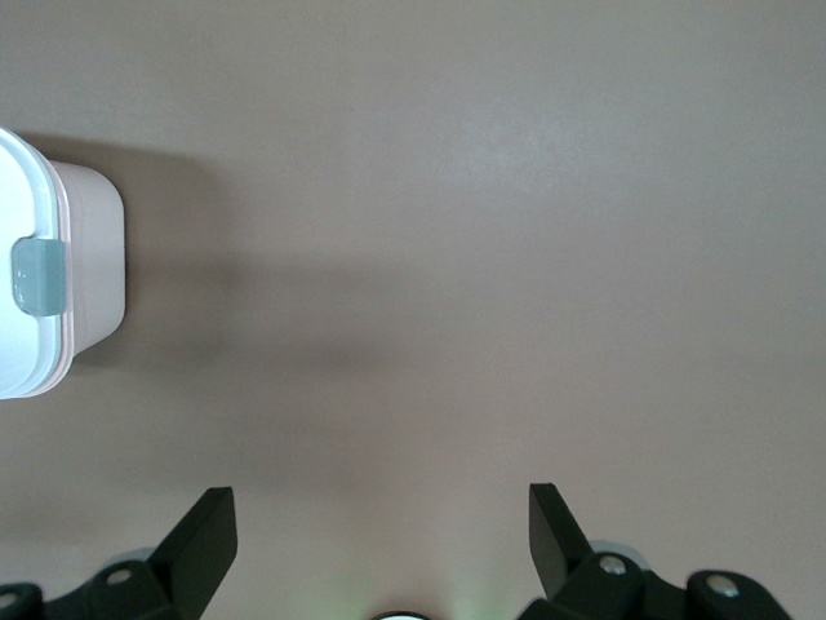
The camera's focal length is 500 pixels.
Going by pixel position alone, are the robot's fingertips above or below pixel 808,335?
Below
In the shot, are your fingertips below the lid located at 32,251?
Yes
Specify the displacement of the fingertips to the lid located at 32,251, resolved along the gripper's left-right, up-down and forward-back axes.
Left: 12.1 inches / up: 3.2 inches / forward: 10.4 inches
